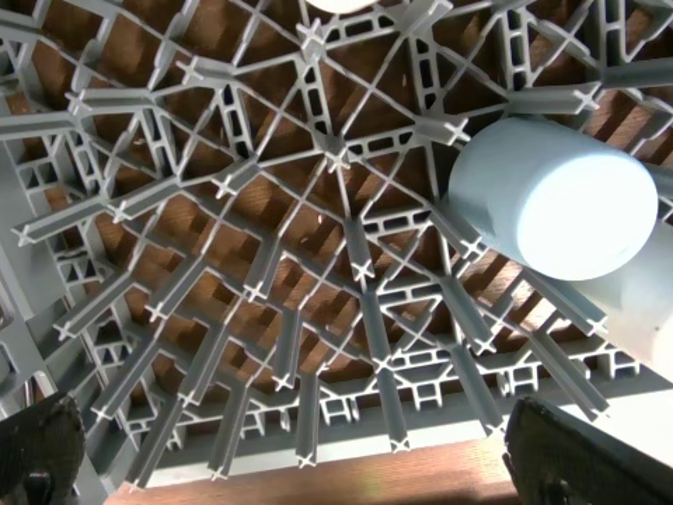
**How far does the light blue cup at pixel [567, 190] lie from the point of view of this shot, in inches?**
7.5 inches

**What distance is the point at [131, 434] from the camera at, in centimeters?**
33.7 centimeters

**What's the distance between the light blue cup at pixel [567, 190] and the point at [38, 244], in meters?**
0.301 meters

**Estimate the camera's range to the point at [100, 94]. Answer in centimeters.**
23.8 centimeters

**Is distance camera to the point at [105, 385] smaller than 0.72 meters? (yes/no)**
yes

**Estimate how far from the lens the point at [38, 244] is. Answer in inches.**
11.0 inches

